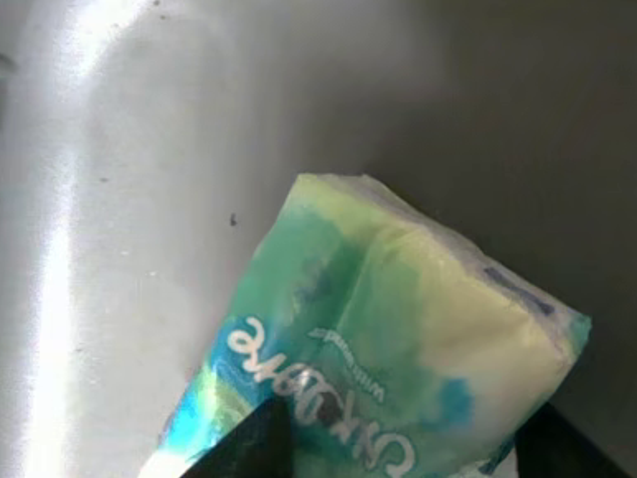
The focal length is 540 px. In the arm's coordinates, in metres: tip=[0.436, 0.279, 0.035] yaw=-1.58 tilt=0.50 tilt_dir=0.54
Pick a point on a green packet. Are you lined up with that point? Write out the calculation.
Green packet: pixel (396, 340)
Spot straight below the gripper: (394, 430)
Gap right in the image ≈ 0.006 m
Gap up in the image ≈ 0.021 m
Image right, in the arm's axes = (cos(yaw), sin(yaw)) = (cos(-1.58), sin(-1.58)) = (-0.009, -1.000)
Image up, in the arm's axes = (-sin(yaw), cos(yaw)) = (1.000, -0.009)
Move = gap right × image right + gap up × image up = 0.006 × (-0.009, -1.000) + 0.021 × (1.000, -0.009) = (0.021, -0.006) m
New position = tip + move = (0.436, 0.279) + (0.021, -0.006) = (0.457, 0.273) m
Length of the move = √(0.021² + (-0.006)²) = 0.022 m
Lined up (within 0.02 m)? 0.022 ≥ 0.02, so no
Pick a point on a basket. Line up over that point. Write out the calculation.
Basket: pixel (116, 140)
Spot straight below the gripper: (394, 430)
Gap right in the image ≈ -0.067 m
Gap up in the image ≈ 0.055 m
Image right, in the arm's axes = (cos(yaw), sin(yaw)) = (cos(-1.58), sin(-1.58)) = (-0.009, -1.000)
Image up, in the arm's axes = (-sin(yaw), cos(yaw)) = (1.000, -0.009)
Move = gap right × image right + gap up × image up = -0.067 × (-0.009, -1.000) + 0.055 × (1.000, -0.009) = (0.056, 0.067) m
New position = tip + move = (0.436, 0.279) + (0.056, 0.067) = (0.492, 0.346) m
Length of the move = √(0.056² + 0.067²) = 0.087 m
Lined up before moving (within 0.02 m)? 0.087 ≥ 0.02, so no
